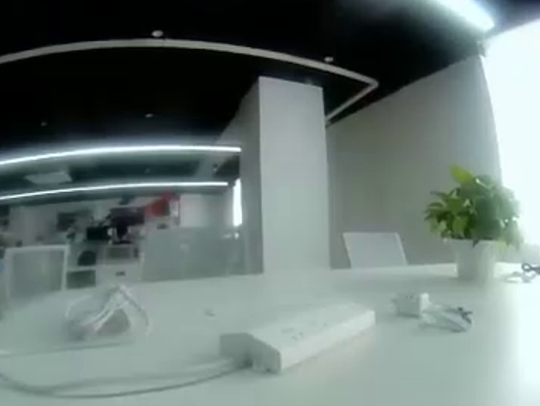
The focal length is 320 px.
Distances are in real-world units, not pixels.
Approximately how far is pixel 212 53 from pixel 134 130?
6.340 feet

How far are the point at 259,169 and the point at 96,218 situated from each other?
2.55 m

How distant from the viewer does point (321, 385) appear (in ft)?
0.80

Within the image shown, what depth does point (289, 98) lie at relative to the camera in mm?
3426

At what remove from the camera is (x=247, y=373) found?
0.28 meters

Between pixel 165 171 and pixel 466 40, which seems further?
pixel 165 171

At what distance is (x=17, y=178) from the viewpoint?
370.1 centimetres

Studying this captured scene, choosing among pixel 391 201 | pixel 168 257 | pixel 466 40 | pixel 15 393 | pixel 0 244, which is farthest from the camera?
pixel 0 244

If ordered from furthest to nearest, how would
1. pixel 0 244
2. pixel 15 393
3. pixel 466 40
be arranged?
pixel 0 244, pixel 466 40, pixel 15 393

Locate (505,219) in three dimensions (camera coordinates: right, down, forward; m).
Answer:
(0.704, 0.006, 0.782)

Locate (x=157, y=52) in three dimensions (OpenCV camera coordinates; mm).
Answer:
(-1039, -1500, 2731)

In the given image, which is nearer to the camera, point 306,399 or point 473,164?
point 306,399

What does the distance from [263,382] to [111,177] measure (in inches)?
184.99

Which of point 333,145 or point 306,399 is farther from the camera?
point 333,145

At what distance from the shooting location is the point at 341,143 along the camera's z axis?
3865 mm

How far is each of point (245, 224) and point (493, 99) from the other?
9.276 feet

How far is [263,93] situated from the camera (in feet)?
10.90

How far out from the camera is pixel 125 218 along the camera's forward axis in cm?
432.3

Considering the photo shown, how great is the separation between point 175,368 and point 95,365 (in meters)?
0.10

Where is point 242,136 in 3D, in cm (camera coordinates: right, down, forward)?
(-31.7, -80.2, 377.2)

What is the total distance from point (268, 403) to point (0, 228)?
16.676ft

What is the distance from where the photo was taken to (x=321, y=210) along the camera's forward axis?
3475 mm

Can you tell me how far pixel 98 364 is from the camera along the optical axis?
0.935ft
